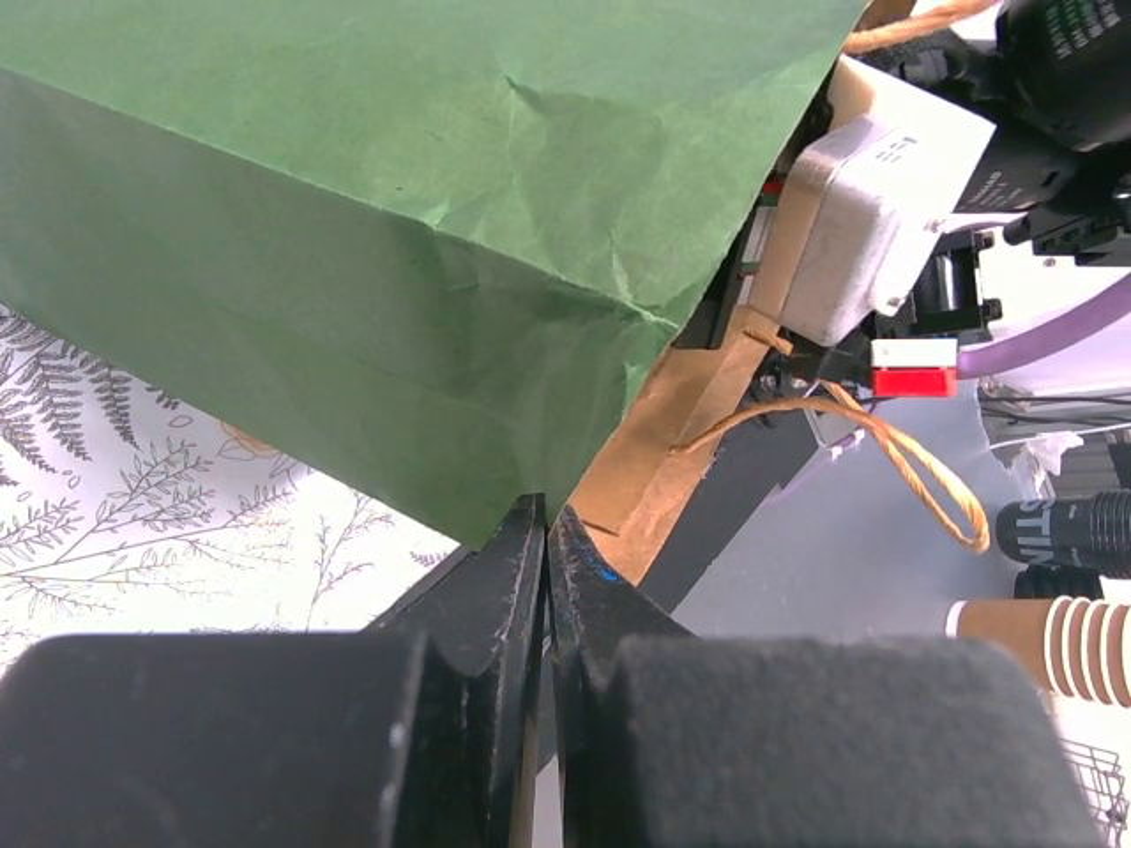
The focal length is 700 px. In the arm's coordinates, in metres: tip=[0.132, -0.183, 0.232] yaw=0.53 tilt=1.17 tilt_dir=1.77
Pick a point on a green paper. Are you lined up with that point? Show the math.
Green paper: pixel (410, 237)
Spot straight below the gripper: (269, 534)
Offset right in the picture ≈ -0.042 m, after correcting for the viewing angle (in raw pixels, the point is right of the landing spot)
Offset up in the picture ≈ 0.044 m
Picture right, in the arm's axes = (cos(yaw), sin(yaw)) = (cos(0.53), sin(0.53)) = (0.863, 0.506)
Picture up, in the arm's axes = (-sin(yaw), cos(yaw)) = (-0.506, 0.863)
Move = offset right * picture right + offset up * picture up = -0.042 * (0.863, 0.506) + 0.044 * (-0.506, 0.863) = (-0.059, 0.017) m
New position = tip + move = (0.132, -0.183) + (-0.059, 0.017) = (0.073, -0.166) m
Distance to move = sqrt((-0.059)^2 + 0.017^2) = 0.061 m
Lined up (within 0.02 m)? 0.061 >= 0.02, so no
